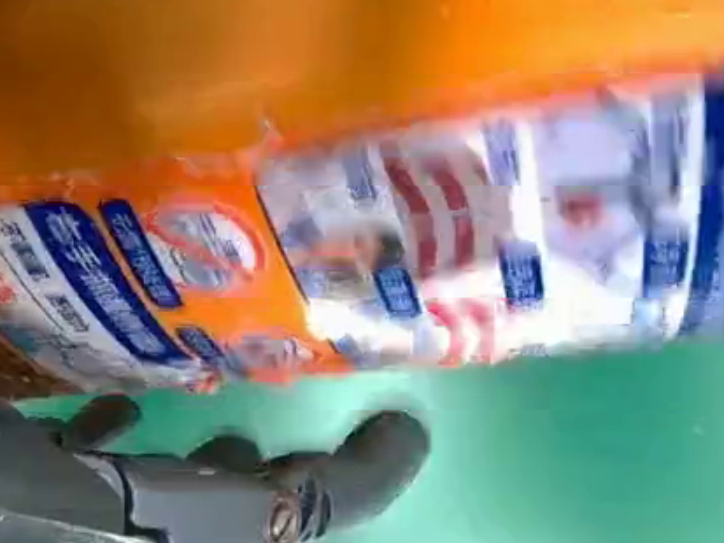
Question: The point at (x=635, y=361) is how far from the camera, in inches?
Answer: 6.6 in or so.

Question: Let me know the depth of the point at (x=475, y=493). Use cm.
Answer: It's about 22.7 cm away.

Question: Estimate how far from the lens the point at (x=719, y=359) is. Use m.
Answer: I'd say 0.164 m.

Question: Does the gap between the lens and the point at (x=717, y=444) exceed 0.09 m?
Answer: Yes.

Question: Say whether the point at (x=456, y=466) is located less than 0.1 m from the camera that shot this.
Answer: No.

